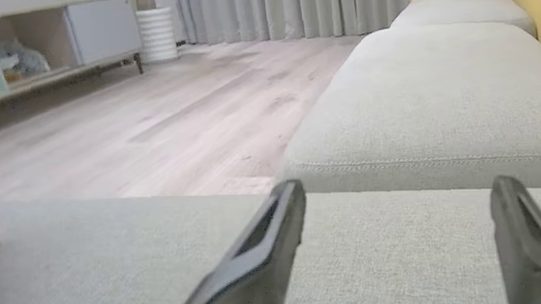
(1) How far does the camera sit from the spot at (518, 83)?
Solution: about 71.9 cm
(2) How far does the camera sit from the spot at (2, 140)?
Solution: about 226.5 cm
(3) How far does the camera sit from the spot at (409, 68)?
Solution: about 89.8 cm
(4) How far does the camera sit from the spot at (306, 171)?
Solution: about 65.8 cm
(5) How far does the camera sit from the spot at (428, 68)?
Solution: about 87.4 cm
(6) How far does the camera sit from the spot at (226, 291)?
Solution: about 8.0 cm
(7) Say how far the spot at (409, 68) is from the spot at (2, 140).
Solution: about 194.0 cm
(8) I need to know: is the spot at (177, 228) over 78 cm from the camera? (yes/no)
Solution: no
